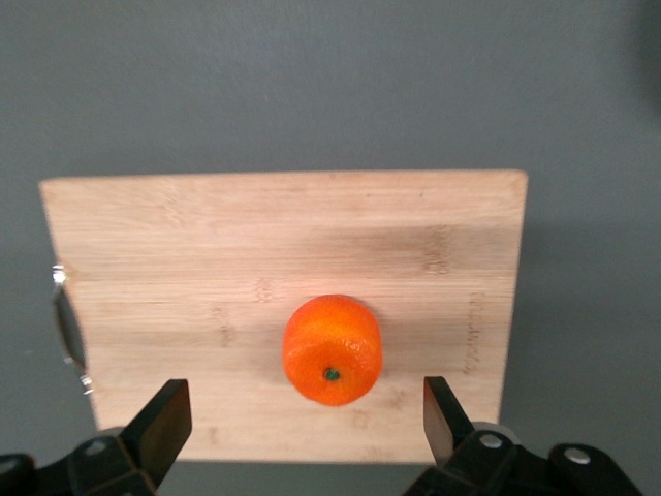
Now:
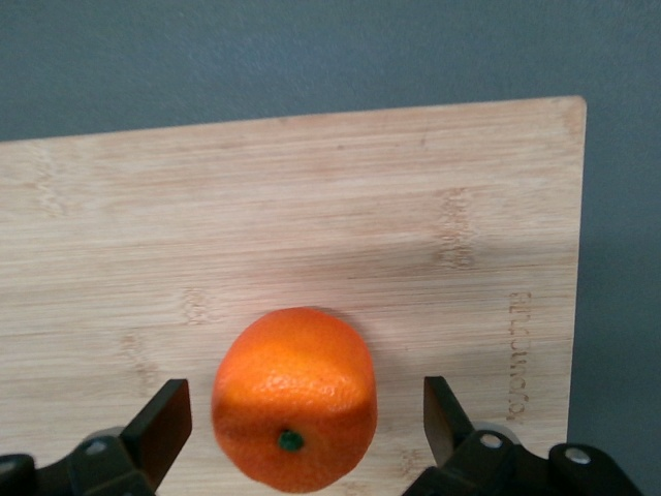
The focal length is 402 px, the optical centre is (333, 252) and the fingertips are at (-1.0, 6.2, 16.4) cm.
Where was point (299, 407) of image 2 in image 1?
[338, 355]
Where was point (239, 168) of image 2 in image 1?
[301, 204]
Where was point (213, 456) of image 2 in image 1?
[268, 387]
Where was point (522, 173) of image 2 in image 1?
[483, 218]
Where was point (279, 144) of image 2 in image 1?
[328, 190]
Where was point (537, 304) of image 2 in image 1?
[488, 300]
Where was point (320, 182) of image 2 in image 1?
[353, 216]
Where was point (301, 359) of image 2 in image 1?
[340, 328]
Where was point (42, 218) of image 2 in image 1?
[167, 228]
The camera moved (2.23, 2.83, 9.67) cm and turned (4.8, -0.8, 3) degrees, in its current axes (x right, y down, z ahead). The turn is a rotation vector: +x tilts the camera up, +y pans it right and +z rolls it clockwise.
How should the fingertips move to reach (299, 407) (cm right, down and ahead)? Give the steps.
Match in image 1: (338, 355)
Lens distortion: small
With the camera's turn undone = (338, 355) rotated by (-4.8, 0.8, -3) degrees = (350, 391)
Shift in x = 350 - 299 = 51 px
Pixels from centre = 350 - 333 = 17 px
Depth = (focal length * move right - pixels from centre * move ahead) / shift = (402 * 2.23 - 17 * 9.67) / 51 = (896.46 - 164.39) / 51 = 732.07 / 51 = 14.4 cm
Right of the camera = (x - centre x) * depth / focal length = (299 - 333) * 14.4 / 402 = -1.2 cm
Down from the camera = (y - centre y) * depth / focal length = (407 - 252) * 14.4 / 402 = 5.6 cm
From the fingertips = (right, down, depth) - fingertips = (-1.2, 5.6, 14.4) - (-1.0, 6.2, 16.4) = (-0.2, -0.6, -2.0) cm
Between the fingers? yes
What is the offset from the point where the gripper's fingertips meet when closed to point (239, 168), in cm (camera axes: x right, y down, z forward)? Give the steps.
Match in image 1: (301, 204)
Lens distortion: small
With the camera's turn undone = (301, 204) rotated by (-4.8, 0.8, -3) degrees = (305, 239)
Shift in y = 239 - 168 = 71 px
Pixels from centre = 239 - 252 = -13 px
Depth = (focal length * move down - pixels from centre * move ahead) / shift = (402 * 2.83 - (-13) * 9.67) / 71 = (1137.66 - (-125.71)) / 71 = 1263.37 / 71 = 17.8 cm
Right of the camera = (x - centre x) * depth / focal length = (239 - 333) * 17.8 / 402 = -4.2 cm
Down from the camera = (y - centre y) * depth / focal length = (168 - 252) * 17.8 / 402 = -3.7 cm
From the fingertips = (right, down, depth) - fingertips = (-4.2, -3.7, 17.8) - (-1.0, 6.2, 16.4) = (-3.2, -9.9, 1.4) cm
Between the fingers? no
